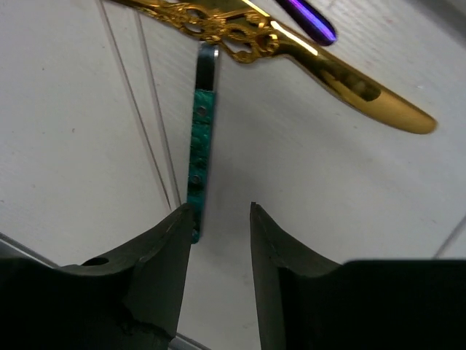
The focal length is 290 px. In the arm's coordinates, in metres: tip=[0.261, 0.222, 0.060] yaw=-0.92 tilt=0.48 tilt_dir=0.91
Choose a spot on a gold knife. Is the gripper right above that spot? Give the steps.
Gold knife: pixel (342, 84)
Going straight down, the gripper lands at: (233, 173)
Error right in the picture ≈ 0.061 m
Error up in the picture ≈ 0.060 m
Picture right, in the arm's axes = (cos(yaw), sin(yaw)) = (cos(-0.92), sin(-0.92)) = (0.606, -0.796)
Picture up, in the arm's axes = (-sin(yaw), cos(yaw)) = (0.796, 0.606)
Move = error right × picture right + error up × picture up = 0.061 × (0.606, -0.796) + 0.060 × (0.796, 0.606) = (0.085, -0.012) m
Target = tip + move = (0.261, 0.222) + (0.085, -0.012) = (0.346, 0.210) m
Distance to move = √(0.085² + (-0.012)²) = 0.086 m
Lined up (within 0.02 m)? 0.086 ≥ 0.02, so no
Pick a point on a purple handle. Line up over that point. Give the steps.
Purple handle: pixel (309, 20)
Going straight down, the gripper lands at: (233, 173)
Error right in the picture ≈ 0.039 m
Error up in the picture ≈ 0.091 m
Picture right, in the arm's axes = (cos(yaw), sin(yaw)) = (cos(-0.92), sin(-0.92)) = (0.606, -0.796)
Picture up, in the arm's axes = (-sin(yaw), cos(yaw)) = (0.796, 0.606)
Move = error right × picture right + error up × picture up = 0.039 × (0.606, -0.796) + 0.091 × (0.796, 0.606) = (0.096, 0.024) m
Target = tip + move = (0.261, 0.222) + (0.096, 0.024) = (0.357, 0.246) m
Distance to move = √(0.096² + 0.024²) = 0.099 m
Already lined up (within 0.02 m)? 0.099 ≥ 0.02, so no
